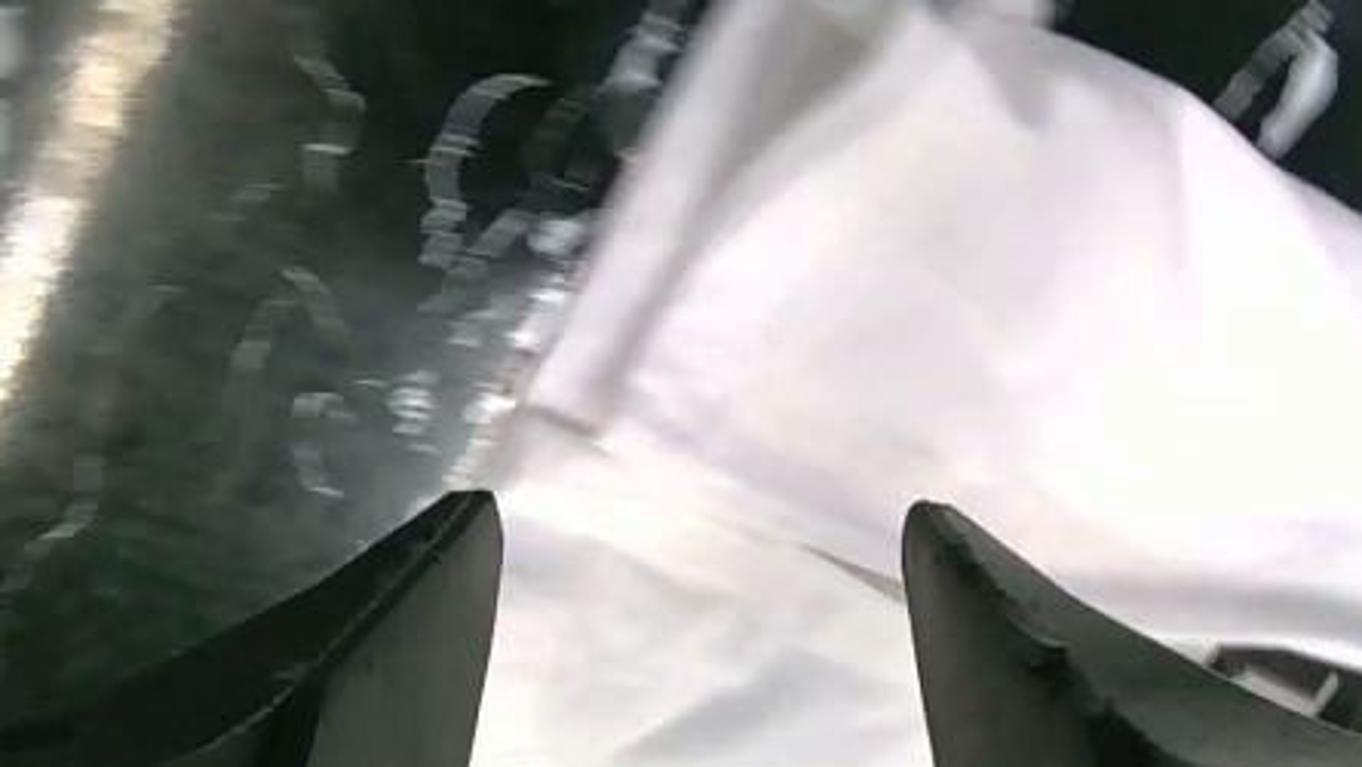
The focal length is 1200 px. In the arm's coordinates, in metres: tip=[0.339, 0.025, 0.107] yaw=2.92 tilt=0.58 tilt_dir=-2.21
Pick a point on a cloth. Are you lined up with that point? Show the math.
Cloth: at (934, 253)
Where the gripper would land: (578, 316)
Error right in the image ~ 0.076 m
Error up in the image ~ 0.010 m
Image right, in the arm's axes = (cos(yaw), sin(yaw)) = (cos(2.92), sin(2.92)) = (-0.976, 0.220)
Image up, in the arm's axes = (-sin(yaw), cos(yaw)) = (-0.220, -0.976)
Move = error right * image right + error up * image up = 0.076 * (-0.976, 0.220) + 0.010 * (-0.220, -0.976) = (-0.076, 0.007) m
New position = tip + move = (0.339, 0.025) + (-0.076, 0.007) = (0.263, 0.032) m
Distance to move = sqrt((-0.076)**2 + 0.007**2) = 0.076 m
Lined up (within 0.02 m)? 0.076 >= 0.02, so no
